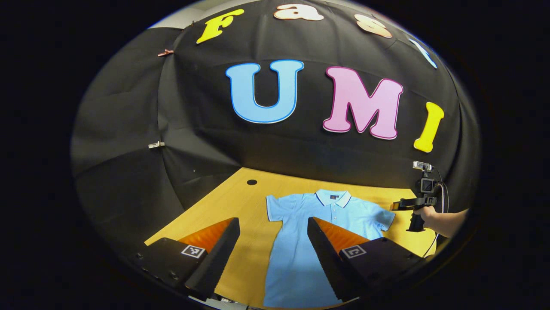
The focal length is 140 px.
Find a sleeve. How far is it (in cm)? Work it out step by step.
Pixel: (281, 207)
Edge pixels: (266, 208), (296, 207)
Apparent span = √((296 - 266)² + (208 - 207)²) = 30 px
Real span ≈ 11.6 cm
Distance from the camera = focal length × real span / apparent span = 140 × 11.6 / 30 = 54.1 cm
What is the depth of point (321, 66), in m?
0.397
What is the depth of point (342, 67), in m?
0.374
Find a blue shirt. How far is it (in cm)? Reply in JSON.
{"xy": [335, 206], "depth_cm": 50.5}
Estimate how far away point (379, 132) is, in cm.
46.1
